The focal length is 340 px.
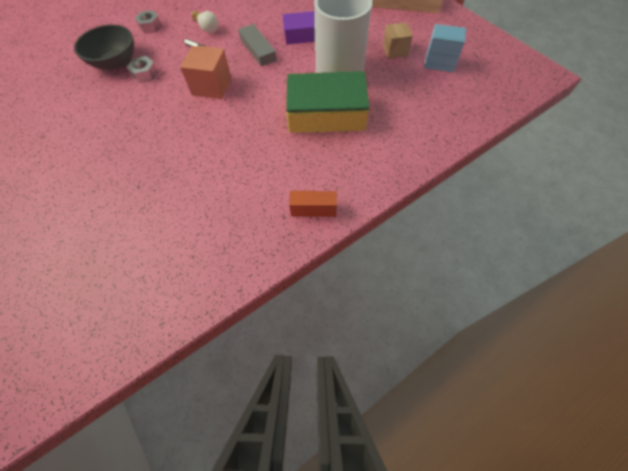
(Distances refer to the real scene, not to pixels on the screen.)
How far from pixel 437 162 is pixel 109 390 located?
1.363ft

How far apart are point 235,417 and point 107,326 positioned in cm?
93.6

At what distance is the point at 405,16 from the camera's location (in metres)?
0.55

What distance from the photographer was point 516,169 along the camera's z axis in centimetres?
154.5

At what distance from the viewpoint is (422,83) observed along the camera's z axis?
18.78 inches

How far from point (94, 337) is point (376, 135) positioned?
1.250ft

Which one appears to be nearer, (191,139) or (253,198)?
(253,198)

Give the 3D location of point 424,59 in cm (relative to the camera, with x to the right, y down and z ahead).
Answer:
(16.1, -25.7, 50.0)

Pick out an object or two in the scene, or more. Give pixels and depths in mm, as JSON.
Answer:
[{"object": "cube", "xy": [206, 72], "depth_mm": 437}, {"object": "nut", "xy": [142, 70], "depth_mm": 479}, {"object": "sponge", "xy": [327, 101], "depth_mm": 410}, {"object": "block", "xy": [313, 203], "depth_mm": 363}, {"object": "mug", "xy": [341, 34], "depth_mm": 411}]

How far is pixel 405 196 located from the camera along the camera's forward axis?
1.290ft

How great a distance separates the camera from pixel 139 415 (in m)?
1.13

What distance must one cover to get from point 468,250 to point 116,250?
4.263ft

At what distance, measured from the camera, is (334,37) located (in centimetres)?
41.6

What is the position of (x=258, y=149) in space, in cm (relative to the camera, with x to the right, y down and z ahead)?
(-6.9, -10.8, 43.0)

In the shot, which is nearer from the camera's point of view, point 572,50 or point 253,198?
point 253,198

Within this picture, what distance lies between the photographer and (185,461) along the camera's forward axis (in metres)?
1.07

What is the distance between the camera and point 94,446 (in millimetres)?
886

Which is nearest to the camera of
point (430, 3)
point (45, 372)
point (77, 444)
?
point (45, 372)
